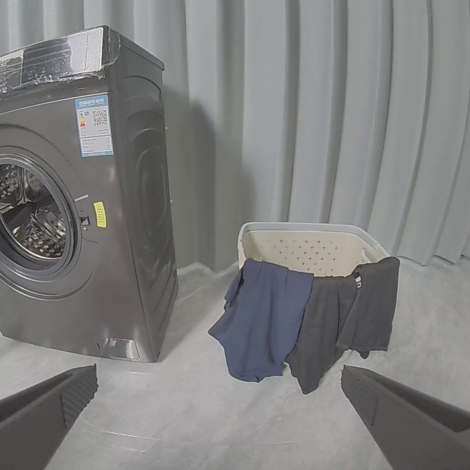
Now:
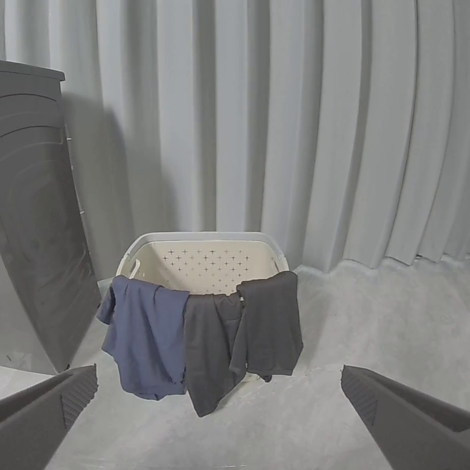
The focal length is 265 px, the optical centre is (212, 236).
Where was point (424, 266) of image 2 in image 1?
[466, 265]
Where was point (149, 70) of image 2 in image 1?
[238, 68]
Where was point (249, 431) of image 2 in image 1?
[347, 406]
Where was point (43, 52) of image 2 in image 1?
hidden
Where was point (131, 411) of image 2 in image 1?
[234, 394]
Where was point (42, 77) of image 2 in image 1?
[151, 64]
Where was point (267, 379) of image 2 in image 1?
[364, 355]
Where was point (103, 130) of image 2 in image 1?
[188, 123]
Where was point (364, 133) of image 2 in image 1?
[423, 140]
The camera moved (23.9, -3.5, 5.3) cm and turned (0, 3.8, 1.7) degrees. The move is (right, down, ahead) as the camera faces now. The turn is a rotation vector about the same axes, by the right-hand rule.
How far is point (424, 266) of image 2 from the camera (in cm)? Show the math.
In image 1: (466, 265)
Lens distortion: too large to triangulate
Estimated depth: about 118.3 cm
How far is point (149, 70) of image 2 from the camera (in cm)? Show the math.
In image 1: (238, 68)
Lens distortion: too large to triangulate
Estimated depth: about 82.6 cm
